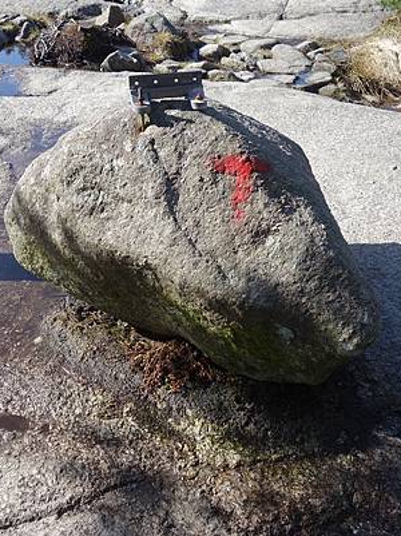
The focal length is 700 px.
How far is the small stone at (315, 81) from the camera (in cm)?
737.5
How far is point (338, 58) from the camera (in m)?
8.062
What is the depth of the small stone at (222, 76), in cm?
748.0
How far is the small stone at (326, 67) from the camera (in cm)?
771.9
